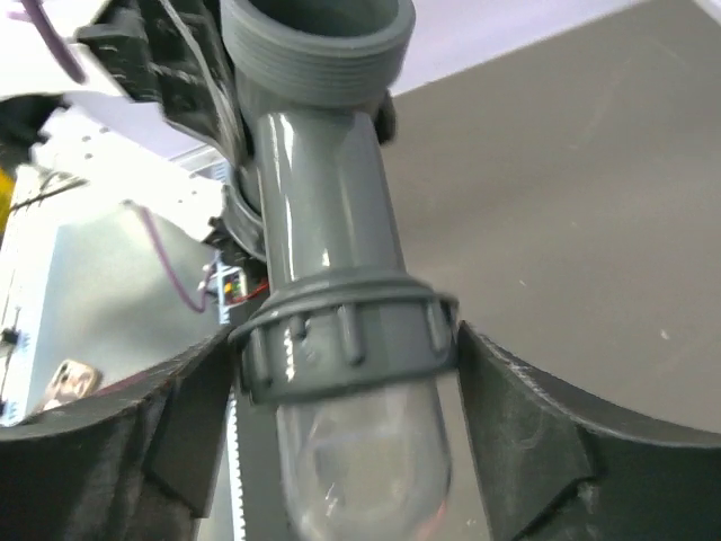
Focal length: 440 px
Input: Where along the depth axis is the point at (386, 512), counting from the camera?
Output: Its depth is about 11.2 cm.
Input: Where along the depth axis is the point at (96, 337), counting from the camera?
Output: Its depth is about 70.0 cm.
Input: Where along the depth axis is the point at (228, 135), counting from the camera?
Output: Its depth is about 15.2 cm.
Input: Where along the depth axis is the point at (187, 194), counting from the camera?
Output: Its depth is about 51.5 cm.
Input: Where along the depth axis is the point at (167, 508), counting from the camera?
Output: Its depth is about 9.0 cm.
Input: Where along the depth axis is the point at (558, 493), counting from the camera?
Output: Its depth is about 7.5 cm.
